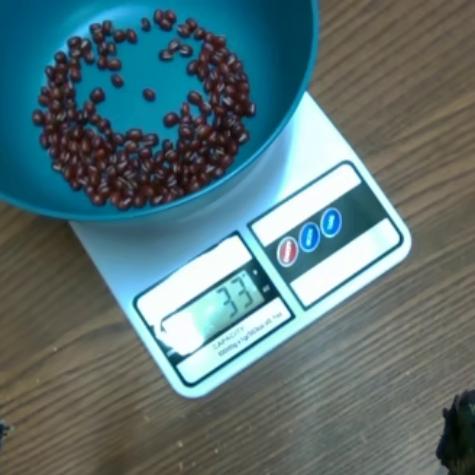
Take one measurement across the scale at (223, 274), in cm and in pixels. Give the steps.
Physical size ≈ 15.1 cm
Opposite edges: (128, 315), (363, 165)
Apparent size = √((363 − 128)² + (315 − 165)²) = 279 px
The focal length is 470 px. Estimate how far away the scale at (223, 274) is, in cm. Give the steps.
Depth = focal length × physical size ÷ apparent size = 470 × 15.1 ÷ 279 = 25.4 cm
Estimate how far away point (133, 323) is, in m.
0.246
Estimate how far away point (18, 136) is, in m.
0.236
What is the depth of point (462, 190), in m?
0.275
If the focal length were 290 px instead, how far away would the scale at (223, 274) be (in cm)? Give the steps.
Depth = focal length × physical size ÷ apparent size = 290 × 15.1 ÷ 279 = 15.7 cm
